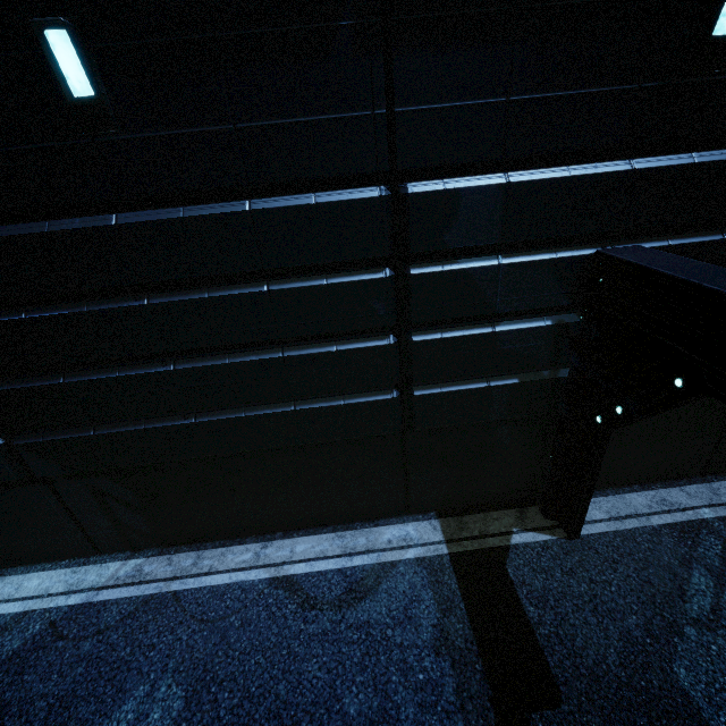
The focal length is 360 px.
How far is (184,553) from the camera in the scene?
694 cm

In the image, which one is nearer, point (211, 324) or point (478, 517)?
point (211, 324)

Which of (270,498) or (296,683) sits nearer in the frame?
(296,683)

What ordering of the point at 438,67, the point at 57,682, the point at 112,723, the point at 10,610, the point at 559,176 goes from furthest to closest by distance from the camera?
the point at 10,610 → the point at 57,682 → the point at 112,723 → the point at 559,176 → the point at 438,67

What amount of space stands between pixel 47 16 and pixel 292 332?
12.4 ft

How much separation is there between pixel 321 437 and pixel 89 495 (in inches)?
166

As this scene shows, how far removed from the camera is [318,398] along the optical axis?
5.54 metres

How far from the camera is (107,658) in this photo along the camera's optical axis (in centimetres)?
551

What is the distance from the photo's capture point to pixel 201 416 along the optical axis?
547 cm

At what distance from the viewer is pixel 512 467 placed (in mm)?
6797

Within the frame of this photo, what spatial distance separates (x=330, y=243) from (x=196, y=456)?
395 cm

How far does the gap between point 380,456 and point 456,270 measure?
135 inches

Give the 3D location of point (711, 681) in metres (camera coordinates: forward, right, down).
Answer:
(4.66, 4.48, 4.09)

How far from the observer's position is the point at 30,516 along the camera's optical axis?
6379 millimetres

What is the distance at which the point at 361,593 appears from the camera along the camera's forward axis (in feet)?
19.7

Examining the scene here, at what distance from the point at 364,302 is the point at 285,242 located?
4.03ft

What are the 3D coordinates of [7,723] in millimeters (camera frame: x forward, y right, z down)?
(4941, -4841, 4903)

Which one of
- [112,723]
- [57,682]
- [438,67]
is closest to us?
[438,67]

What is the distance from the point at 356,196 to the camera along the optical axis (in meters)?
4.16

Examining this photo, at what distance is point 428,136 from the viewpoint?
4109 mm

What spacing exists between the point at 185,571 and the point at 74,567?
88.5 inches

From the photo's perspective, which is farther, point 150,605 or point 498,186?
point 150,605

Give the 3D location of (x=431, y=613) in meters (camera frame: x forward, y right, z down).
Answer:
(5.65, 1.07, 3.89)
